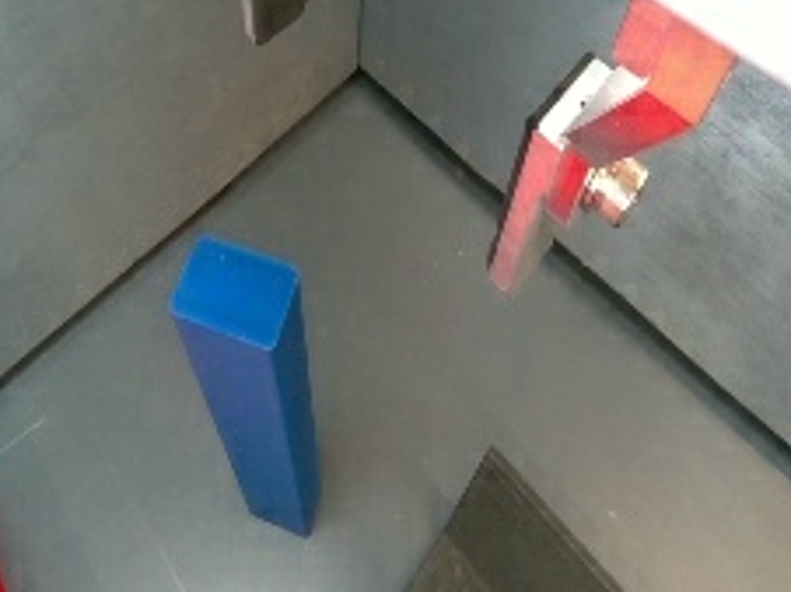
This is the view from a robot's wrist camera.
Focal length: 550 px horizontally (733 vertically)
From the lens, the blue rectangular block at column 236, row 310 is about 0.151 meters away.
